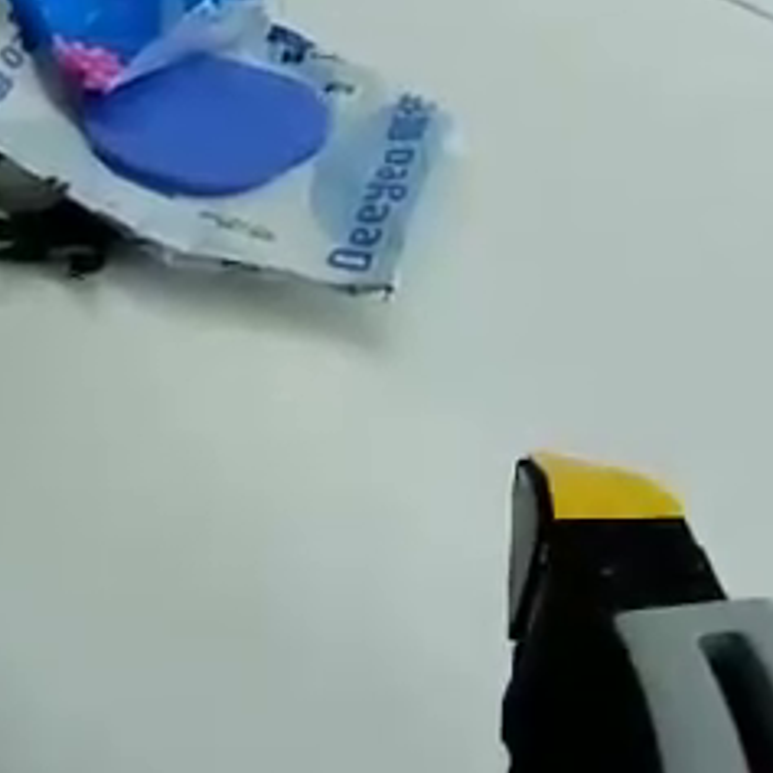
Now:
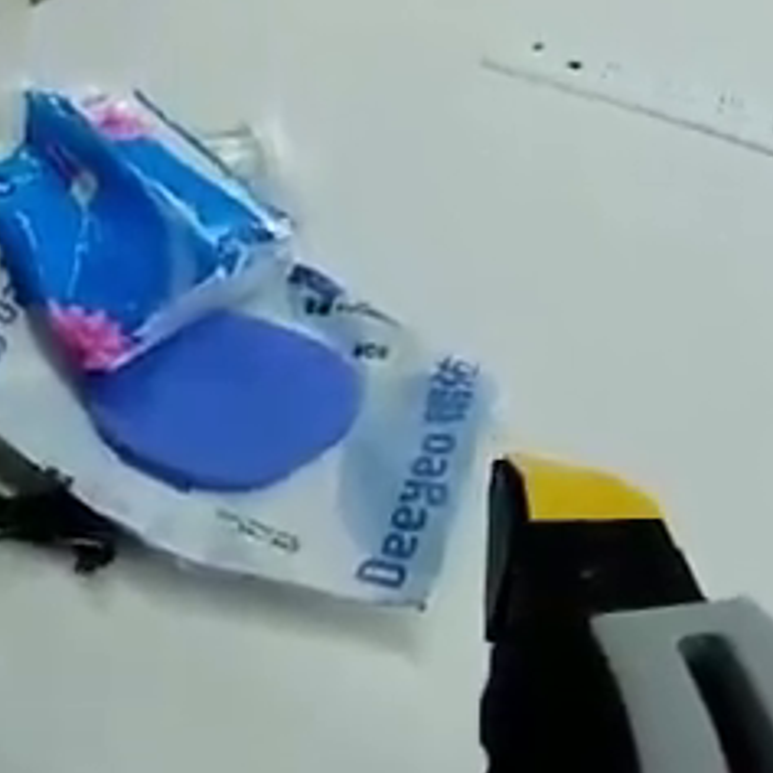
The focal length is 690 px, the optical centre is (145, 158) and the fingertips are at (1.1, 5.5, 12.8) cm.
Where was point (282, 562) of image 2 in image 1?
[259, 250]
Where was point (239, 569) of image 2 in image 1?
[220, 256]
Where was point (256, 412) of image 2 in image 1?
[236, 130]
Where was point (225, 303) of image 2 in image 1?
[211, 48]
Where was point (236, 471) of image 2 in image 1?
[218, 178]
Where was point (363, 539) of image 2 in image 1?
[333, 232]
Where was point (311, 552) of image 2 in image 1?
[286, 242]
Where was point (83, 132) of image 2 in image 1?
out of view
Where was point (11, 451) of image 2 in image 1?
[14, 170]
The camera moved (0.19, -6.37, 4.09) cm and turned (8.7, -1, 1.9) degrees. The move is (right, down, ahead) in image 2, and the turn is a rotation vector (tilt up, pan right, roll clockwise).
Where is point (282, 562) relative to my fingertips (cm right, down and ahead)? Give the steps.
In image 1: (259, 250)
Lens distortion: too large to triangulate
Depth by eye ≈ 19.3 cm
Right of the camera ≈ 4.4 cm
Down from the camera ≈ 13.1 cm
Offset = (right, down, depth) − fingertips = (4.4, 13.1, 19.3) − (1.1, 5.5, 12.8) = (3.3, 7.6, 6.5) cm
Between the fingers? no
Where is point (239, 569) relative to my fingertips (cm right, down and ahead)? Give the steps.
In image 1: (220, 256)
Lens distortion: too large to triangulate
Depth by eye ≈ 19.4 cm
Right of the camera ≈ 3.0 cm
Down from the camera ≈ 13.4 cm
Offset = (right, down, depth) − fingertips = (3.0, 13.4, 19.4) − (1.1, 5.5, 12.8) = (1.9, 7.9, 6.6) cm
Between the fingers? no
